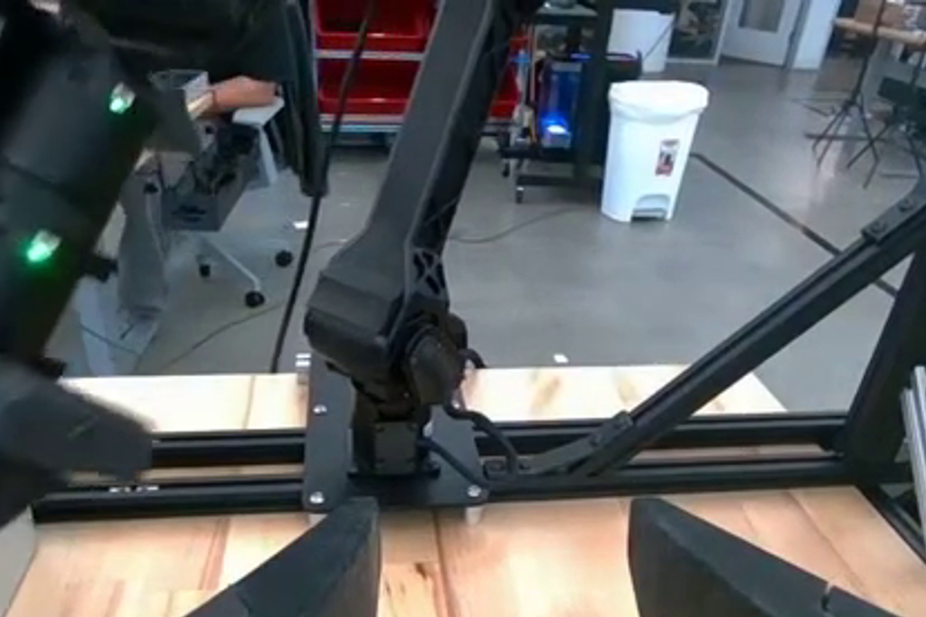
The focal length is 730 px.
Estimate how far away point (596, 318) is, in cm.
262.2
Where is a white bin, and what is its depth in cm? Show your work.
Pixel: (658, 108)
Edge pixels: (650, 215), (659, 82)
Size in pixels = sqrt((659 - 650)^2 + (215 - 82)^2) = 133 px
Actual size: about 60.8 cm
Distance = focal length * actual size / size in pixels = 730 * 60.8 / 133 = 333.7 cm
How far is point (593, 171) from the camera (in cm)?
373.2
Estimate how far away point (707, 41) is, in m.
5.331
